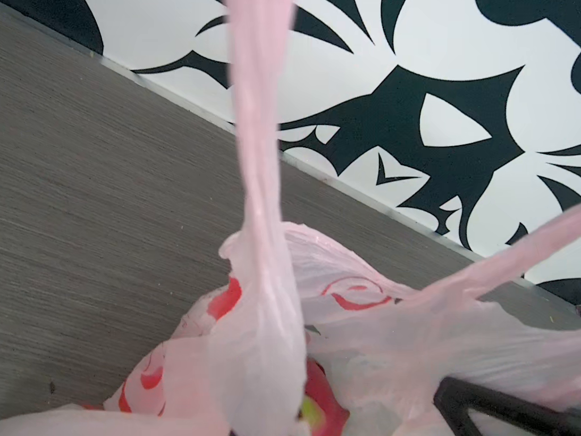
**Question:** What is the distance between the camera and the point at 82,205?
**Answer:** approximately 34.9 centimeters

**Question:** What is the distance between the camera and the point at 17,76?
**Answer:** approximately 37.0 centimeters

**Question:** What is the distance between the camera and the point at 498,151?
**Answer:** approximately 55.2 centimeters

**Question:** What is the distance between the camera and the point at 291,120?
**Answer:** approximately 52.6 centimeters

